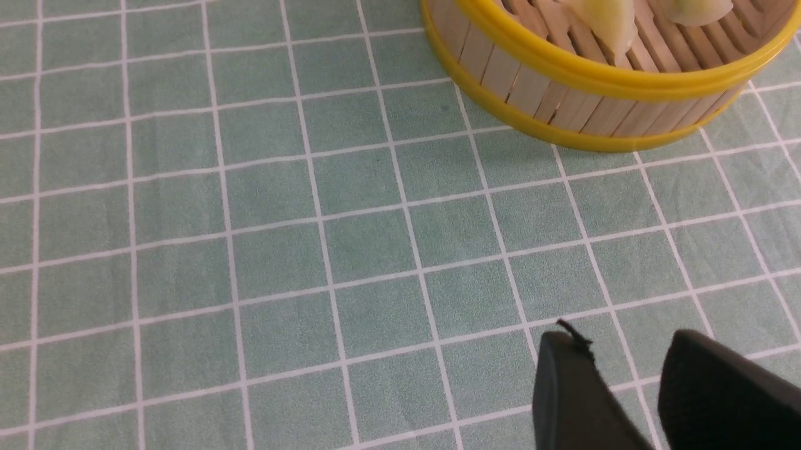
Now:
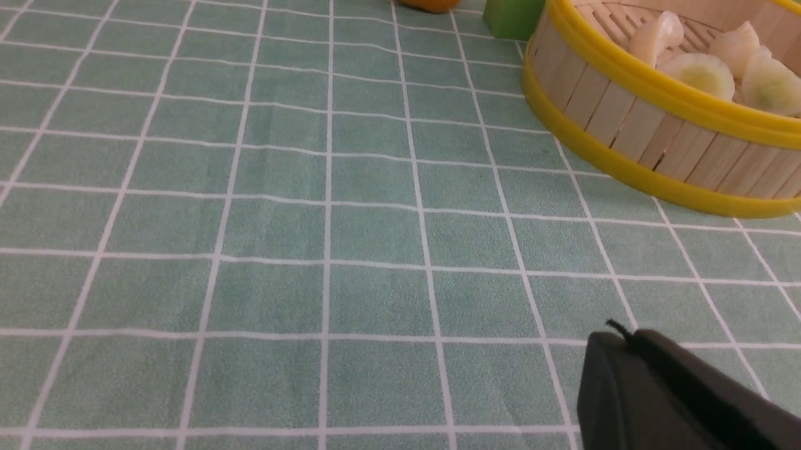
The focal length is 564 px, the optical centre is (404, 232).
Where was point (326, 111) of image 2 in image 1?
[211, 108]
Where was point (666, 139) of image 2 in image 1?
[556, 103]
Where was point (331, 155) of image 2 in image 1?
[224, 169]
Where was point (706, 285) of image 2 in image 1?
[592, 245]
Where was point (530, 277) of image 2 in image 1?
[427, 275]
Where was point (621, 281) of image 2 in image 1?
[510, 259]
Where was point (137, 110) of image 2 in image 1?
[22, 157]
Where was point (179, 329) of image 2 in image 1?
[121, 402]
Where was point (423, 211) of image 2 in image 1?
[322, 220]
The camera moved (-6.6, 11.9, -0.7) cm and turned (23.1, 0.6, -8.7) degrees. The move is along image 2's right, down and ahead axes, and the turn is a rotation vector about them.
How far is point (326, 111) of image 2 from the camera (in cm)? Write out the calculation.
Match in image 1: (211, 108)
Lens distortion: small
Without the rotation = (211, 108) rotated by (-23.1, -0.6, 8.7) degrees = (211, 309)
Disparity in y = 309 - 111 = 198 px
Pixels from centre = 309 - 232 = 77 px
Depth = (focal length * move down - pixels from centre * move ahead) / disparity = (564 * 11.9 - 77 * (-0.7)) / 198 = (6711.6 - (-53.9)) / 198 = 6765.5 / 198 = 34.2 cm
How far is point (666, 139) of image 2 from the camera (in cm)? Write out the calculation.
Match in image 1: (556, 103)
Lens distortion: small
Without the rotation = (556, 103) rotated by (-23.1, -0.6, 8.7) degrees = (550, 357)
Disparity in y = 357 - 139 = 218 px
Pixels from centre = 357 - 232 = 125 px
Depth = (focal length * move down - pixels from centre * move ahead) / disparity = (564 * 11.9 - 125 * (-0.7)) / 218 = (6711.6 - (-87.5)) / 218 = 6799.1 / 218 = 31.2 cm
